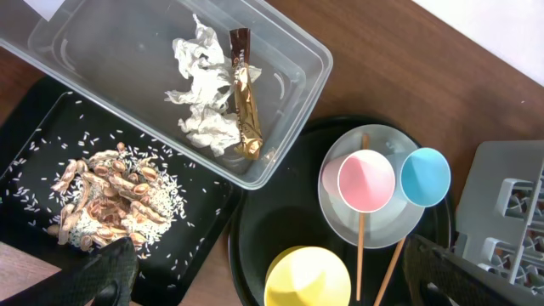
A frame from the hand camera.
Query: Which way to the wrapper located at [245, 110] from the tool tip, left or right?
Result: left
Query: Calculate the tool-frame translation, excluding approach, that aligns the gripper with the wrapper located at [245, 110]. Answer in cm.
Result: left by 3.6 cm / down by 3.4 cm
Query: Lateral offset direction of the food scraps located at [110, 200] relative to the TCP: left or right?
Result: left
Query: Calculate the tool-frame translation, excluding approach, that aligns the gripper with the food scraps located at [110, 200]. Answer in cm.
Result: left by 19.9 cm / down by 12.7 cm
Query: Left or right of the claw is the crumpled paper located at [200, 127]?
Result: left
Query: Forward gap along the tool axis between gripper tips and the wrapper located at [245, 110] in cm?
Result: 26.9 cm
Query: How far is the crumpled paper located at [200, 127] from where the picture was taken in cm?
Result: 34.7 cm
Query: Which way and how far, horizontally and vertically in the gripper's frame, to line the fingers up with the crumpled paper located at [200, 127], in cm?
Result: left by 9.2 cm / down by 5.2 cm
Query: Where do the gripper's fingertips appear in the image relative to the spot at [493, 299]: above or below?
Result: above
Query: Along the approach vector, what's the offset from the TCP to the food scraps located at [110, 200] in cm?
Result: 20.6 cm
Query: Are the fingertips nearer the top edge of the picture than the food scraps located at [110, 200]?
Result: no
